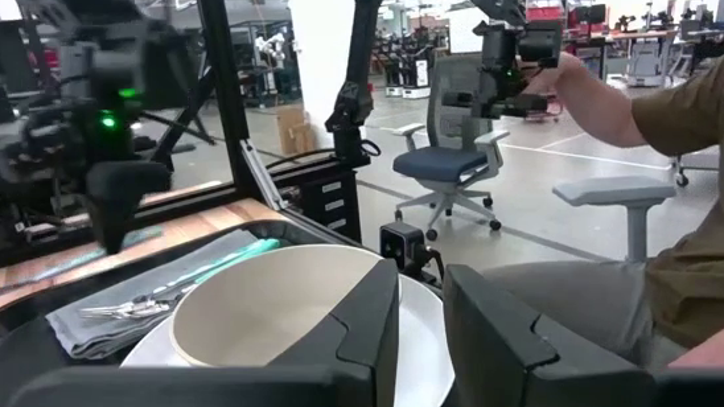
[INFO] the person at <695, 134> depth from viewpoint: 52.3cm
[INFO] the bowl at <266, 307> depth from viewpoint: 39.7cm
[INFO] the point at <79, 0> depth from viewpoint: 37.5cm
